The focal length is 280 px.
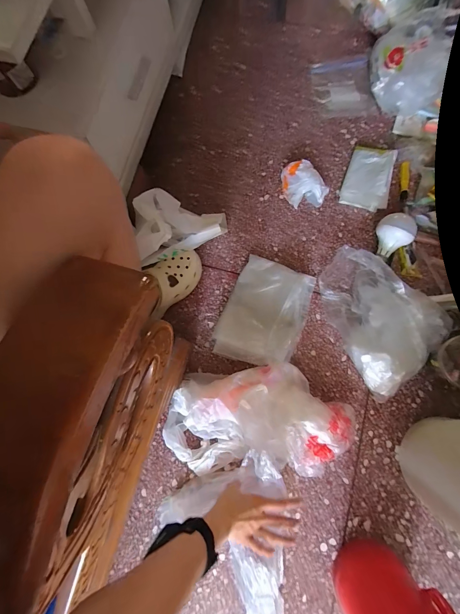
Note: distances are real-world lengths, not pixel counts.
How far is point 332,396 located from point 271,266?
14.44 inches

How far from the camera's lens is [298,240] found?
804 mm

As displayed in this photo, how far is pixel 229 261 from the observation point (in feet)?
2.625

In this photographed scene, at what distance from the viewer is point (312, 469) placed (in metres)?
0.630

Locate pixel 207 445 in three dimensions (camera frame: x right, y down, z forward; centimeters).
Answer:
(-5.3, 33.1, 67.5)

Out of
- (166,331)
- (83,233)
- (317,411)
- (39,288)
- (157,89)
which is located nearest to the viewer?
(39,288)

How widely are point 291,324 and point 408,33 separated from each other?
0.893 metres

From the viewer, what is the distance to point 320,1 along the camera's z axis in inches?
41.30

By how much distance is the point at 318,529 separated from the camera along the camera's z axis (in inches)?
25.82

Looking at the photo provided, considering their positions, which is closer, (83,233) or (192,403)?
(83,233)

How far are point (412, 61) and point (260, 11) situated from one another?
22.10 inches

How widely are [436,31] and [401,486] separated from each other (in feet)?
3.883

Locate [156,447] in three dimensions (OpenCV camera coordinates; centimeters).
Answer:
(-18.7, 35.3, 71.0)

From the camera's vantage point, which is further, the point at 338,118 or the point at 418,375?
the point at 338,118

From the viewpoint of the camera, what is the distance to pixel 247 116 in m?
0.892

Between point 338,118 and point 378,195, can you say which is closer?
point 378,195

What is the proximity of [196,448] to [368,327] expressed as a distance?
52.1 centimetres

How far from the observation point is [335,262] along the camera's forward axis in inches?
30.84

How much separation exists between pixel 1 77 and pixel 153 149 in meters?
0.430

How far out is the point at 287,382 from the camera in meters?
0.674

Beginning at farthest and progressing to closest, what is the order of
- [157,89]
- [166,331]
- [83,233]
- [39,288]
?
[157,89]
[166,331]
[83,233]
[39,288]

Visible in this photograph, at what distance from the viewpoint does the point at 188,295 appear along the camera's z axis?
78.2 centimetres

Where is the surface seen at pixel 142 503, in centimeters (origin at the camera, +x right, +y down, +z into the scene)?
(-21.4, 48.3, 69.1)
